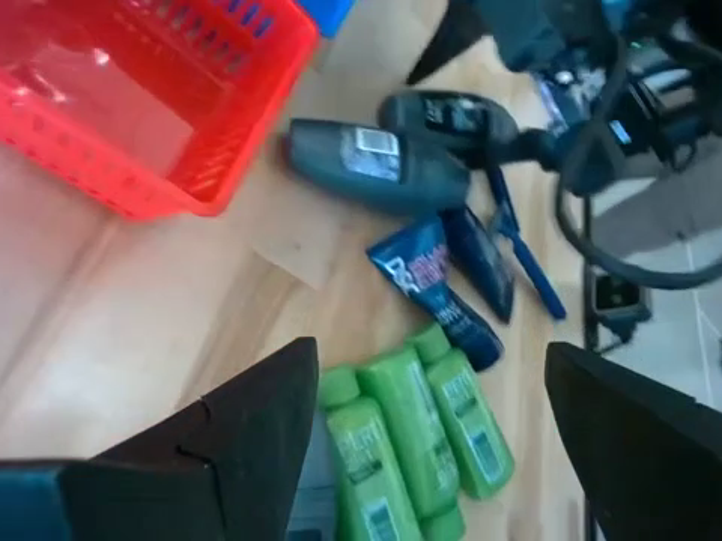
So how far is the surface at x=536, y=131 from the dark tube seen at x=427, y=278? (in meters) 0.114m
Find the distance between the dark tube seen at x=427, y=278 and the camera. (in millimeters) 272mm
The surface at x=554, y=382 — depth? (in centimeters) 10.1cm
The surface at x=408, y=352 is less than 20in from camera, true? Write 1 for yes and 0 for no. 1
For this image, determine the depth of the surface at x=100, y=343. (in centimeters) 17.9cm
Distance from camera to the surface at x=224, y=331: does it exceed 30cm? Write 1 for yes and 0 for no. 0
